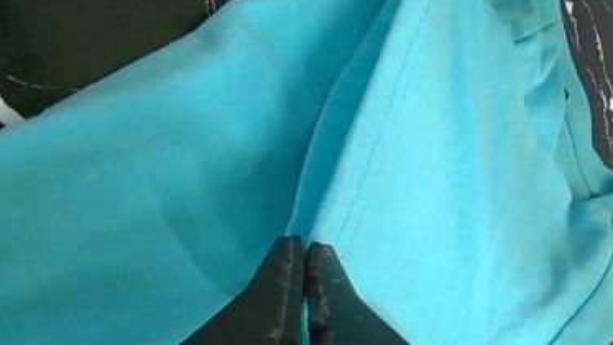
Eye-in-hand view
Distance from the fingertips to the blue cloth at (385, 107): 0.067m.
